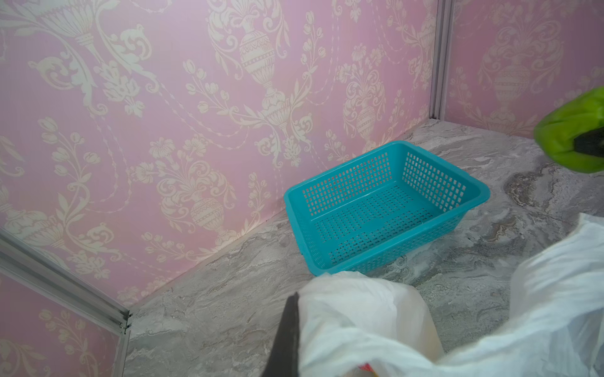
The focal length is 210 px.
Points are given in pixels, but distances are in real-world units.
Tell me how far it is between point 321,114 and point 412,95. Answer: 38.9 cm
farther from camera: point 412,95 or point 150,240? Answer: point 412,95
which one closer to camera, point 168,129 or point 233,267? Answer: point 168,129
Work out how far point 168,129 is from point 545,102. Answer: 98.1 cm
